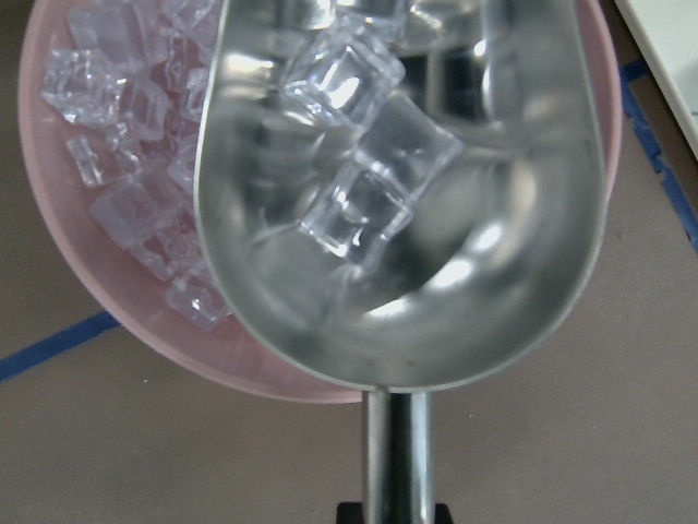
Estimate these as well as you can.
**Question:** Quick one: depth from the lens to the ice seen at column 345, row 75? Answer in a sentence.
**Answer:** Measured from the camera, the ice seen at column 345, row 75 is 139 mm away.

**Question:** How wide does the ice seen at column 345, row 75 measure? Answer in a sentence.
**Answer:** The width of the ice seen at column 345, row 75 is 25 mm.

